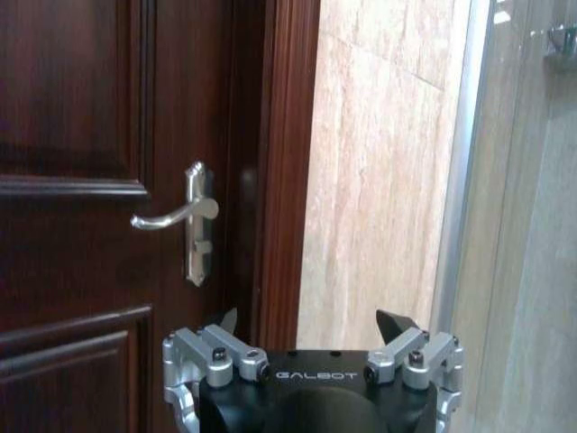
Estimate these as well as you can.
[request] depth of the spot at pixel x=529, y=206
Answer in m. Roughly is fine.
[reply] Its depth is about 0.65m.
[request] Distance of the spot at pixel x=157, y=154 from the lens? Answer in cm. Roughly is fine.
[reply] The depth is 44cm.
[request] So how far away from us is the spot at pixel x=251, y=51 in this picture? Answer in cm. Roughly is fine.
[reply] Around 44cm.
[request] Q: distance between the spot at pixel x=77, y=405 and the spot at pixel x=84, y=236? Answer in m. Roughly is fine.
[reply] I'd say 0.18m.
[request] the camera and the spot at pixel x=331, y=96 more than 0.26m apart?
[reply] yes
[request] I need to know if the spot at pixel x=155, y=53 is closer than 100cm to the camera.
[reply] yes
